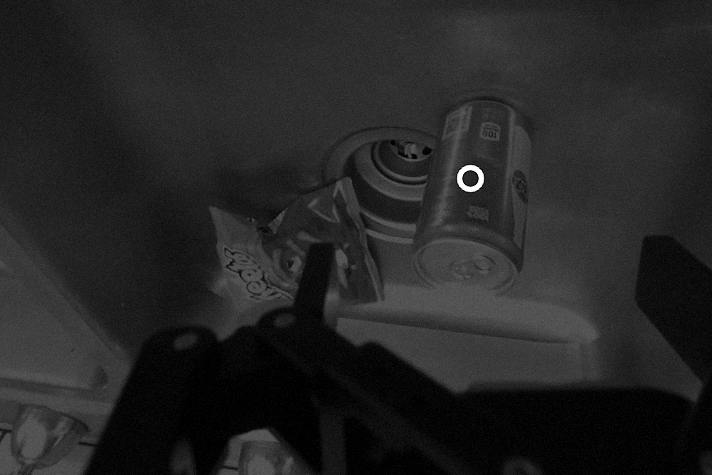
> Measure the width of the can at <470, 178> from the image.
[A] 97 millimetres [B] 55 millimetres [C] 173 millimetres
B
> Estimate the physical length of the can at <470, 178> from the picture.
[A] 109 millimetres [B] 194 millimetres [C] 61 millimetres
A
